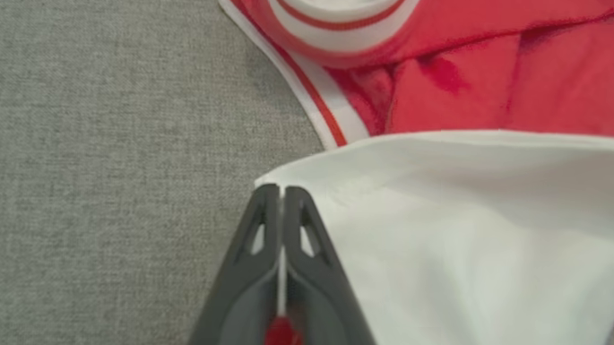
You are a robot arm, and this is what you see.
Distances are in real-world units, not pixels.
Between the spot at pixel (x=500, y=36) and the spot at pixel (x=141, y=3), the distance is 12.9 cm.
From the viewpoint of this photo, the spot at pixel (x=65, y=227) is 11.0 cm away.
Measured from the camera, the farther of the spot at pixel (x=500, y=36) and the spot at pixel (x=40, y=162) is the spot at pixel (x=500, y=36).
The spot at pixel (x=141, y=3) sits 15.1 cm from the camera.
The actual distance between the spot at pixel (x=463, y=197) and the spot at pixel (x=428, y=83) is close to 4.1 cm.
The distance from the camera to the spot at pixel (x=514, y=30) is 16.5 cm.
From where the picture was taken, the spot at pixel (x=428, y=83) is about 15.1 cm away.
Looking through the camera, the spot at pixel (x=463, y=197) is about 13.5 cm away.
